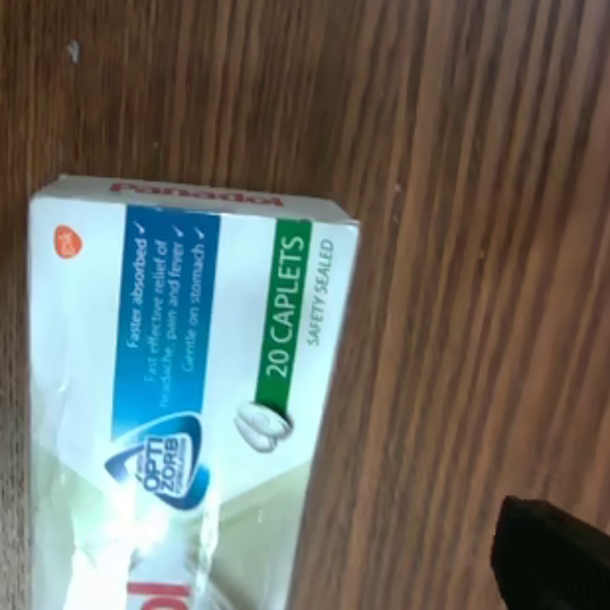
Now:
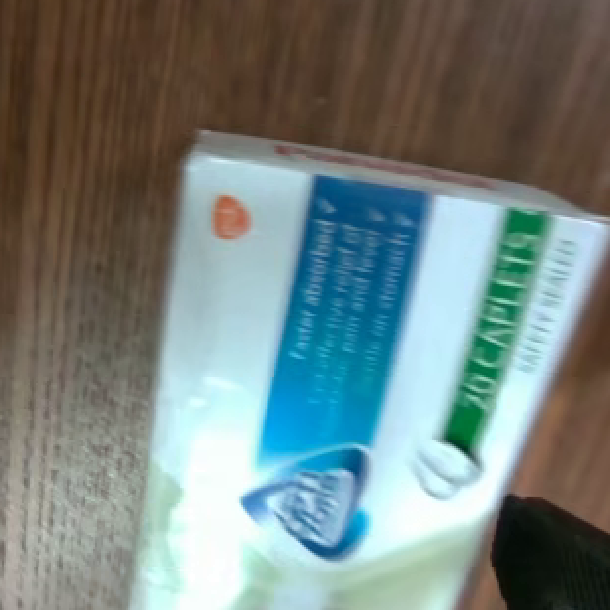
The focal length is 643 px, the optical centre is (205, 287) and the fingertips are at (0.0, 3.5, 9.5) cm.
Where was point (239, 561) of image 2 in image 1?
[111, 517]
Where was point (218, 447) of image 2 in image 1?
[80, 422]
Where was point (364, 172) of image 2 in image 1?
[173, 199]
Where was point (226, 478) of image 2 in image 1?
[90, 448]
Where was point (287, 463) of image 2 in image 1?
[136, 431]
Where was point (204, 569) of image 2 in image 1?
[84, 527]
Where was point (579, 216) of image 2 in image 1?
[337, 221]
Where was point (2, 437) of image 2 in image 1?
out of view
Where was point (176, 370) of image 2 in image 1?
[42, 364]
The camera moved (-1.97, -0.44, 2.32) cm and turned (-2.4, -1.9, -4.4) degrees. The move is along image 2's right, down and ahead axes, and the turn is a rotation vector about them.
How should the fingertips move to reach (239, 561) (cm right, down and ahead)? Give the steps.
Same point in image 1: (111, 517)
Lens distortion: small
Without the rotation = (111, 517) rotated by (2.4, 1.9, 4.4) degrees = (118, 479)
Parallax in x = 118 − 239 = -121 px
Pixels from centre = 118 − 205 = -87 px
Depth = (focal length × move right − pixels from centre × move ahead) ÷ parallax = (643 × (-1.97) − (-87) × 2.32) ÷ (-121) = (-1266.71 − (-201.84)) ÷ (-121) = -1064.87 ÷ (-121) = 8.8 cm
Right of the camera = (x − centre x) × depth ÷ focal length = (239 − 205) × 8.8 ÷ 643 = 0.5 cm
Down from the camera = (y − centre y) × depth ÷ focal length = (561 − 287) × 8.8 ÷ 643 = 3.7 cm
From the fingertips = (right, down, depth) − fingertips = (0.5, 3.7, 8.8) − (0.0, 3.5, 9.5) = (0.5, 0.2, -0.7) cm
Is that point where the fingertips would close? yes
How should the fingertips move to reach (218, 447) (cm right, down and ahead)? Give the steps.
Same point in image 1: (80, 422)
Lens distortion: small
Without the rotation = (80, 422) rotated by (2.4, 1.9, 4.4) degrees = (94, 384)
Parallax in x = 94 − 218 = -124 px
Pixels from centre = 94 − 205 = -111 px
Depth = (focal length × move right − pixels from centre × move ahead) ÷ parallax = (643 × (-1.97) − (-111) × 2.32) ÷ (-124) = (-1266.71 − (-257.52)) ÷ (-124) = -1009.19 ÷ (-124) = 8.1 cm
Right of the camera = (x − centre x) × depth ÷ focal length = (218 − 205) × 8.1 ÷ 643 = 0.2 cm
Down from the camera = (y − centre y) × depth ÷ focal length = (447 − 287) × 8.1 ÷ 643 = 2.0 cm
From the fingertips = (right, down, depth) − fingertips = (0.2, 2.0, 8.1) − (0.0, 3.5, 9.5) = (0.2, -1.5, -1.4) cm
Is that point where the fingertips would close? no
